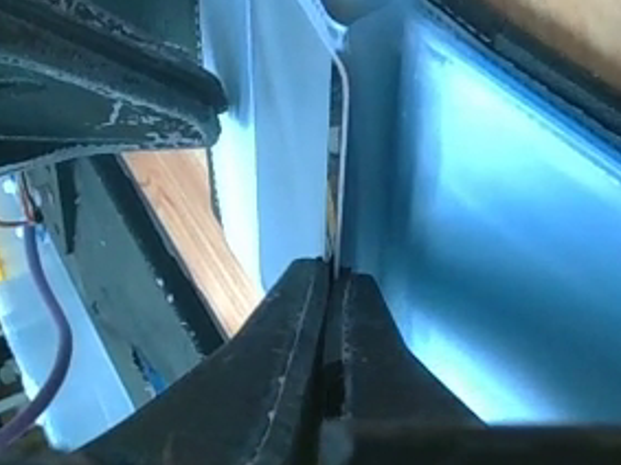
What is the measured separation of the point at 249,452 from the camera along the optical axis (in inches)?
3.11

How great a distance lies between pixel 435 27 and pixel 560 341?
0.145ft

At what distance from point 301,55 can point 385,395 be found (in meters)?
0.07

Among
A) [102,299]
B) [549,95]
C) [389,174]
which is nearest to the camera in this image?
[549,95]

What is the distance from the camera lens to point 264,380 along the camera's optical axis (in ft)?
0.32

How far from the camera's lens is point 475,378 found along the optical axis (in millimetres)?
142

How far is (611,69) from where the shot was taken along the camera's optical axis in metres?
0.11

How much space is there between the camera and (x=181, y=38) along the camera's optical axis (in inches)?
8.60

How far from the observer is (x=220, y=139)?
0.20m

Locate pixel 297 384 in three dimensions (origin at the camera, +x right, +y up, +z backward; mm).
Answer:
(-1, -15, -96)

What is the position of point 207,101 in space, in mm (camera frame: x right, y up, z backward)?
(-20, 26, -189)

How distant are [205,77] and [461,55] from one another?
8.2 centimetres

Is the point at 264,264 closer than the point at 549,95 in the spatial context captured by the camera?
No

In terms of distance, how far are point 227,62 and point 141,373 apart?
23.2 cm

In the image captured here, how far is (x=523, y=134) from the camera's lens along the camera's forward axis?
0.11 m

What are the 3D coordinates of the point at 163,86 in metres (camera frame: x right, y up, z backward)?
(-0.028, 0.028, -0.183)

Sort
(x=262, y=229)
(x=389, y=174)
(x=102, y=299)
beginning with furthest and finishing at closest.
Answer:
(x=102, y=299) → (x=262, y=229) → (x=389, y=174)

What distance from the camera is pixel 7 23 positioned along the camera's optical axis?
168mm

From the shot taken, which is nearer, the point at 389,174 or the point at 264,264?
the point at 389,174

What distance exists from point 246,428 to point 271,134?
9.9 cm

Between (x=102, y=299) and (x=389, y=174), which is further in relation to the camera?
(x=102, y=299)

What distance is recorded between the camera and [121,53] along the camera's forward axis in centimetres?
18.0
